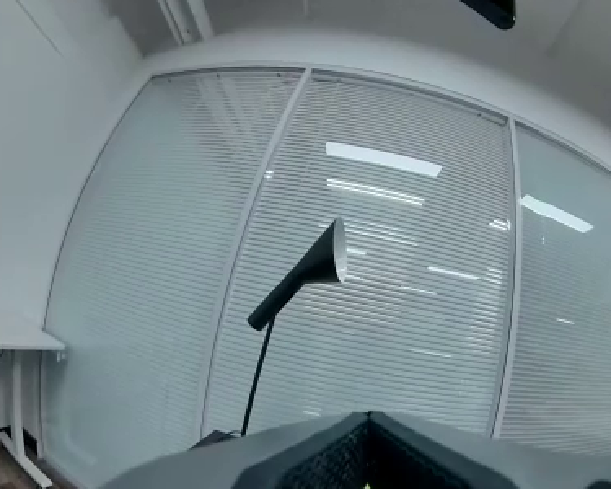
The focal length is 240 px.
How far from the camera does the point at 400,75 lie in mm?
1118

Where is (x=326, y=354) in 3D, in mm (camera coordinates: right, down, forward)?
(60, 361, 759)

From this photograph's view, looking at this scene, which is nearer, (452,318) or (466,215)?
(452,318)

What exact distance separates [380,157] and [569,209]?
0.962 meters

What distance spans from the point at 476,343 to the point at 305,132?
3.587 ft

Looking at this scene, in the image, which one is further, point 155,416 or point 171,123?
point 171,123

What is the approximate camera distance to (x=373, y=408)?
670 millimetres

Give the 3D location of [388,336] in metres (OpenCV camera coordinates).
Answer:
(0.270, 0.304, 0.743)

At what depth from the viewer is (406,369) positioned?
2.278 feet

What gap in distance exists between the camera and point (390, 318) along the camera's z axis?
761 millimetres

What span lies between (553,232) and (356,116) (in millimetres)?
1030

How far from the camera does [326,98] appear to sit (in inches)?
44.84

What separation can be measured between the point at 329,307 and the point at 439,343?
40.2cm

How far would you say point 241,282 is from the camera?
893 millimetres

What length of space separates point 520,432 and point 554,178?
3.962 ft

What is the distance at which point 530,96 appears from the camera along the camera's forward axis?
103.5 centimetres

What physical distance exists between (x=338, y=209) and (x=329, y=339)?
47.4 cm

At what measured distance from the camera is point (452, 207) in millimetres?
862

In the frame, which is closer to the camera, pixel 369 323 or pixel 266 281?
pixel 369 323

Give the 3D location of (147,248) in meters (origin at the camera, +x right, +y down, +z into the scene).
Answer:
(-0.662, -0.004, 1.002)

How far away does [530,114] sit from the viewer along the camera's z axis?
98.5 cm
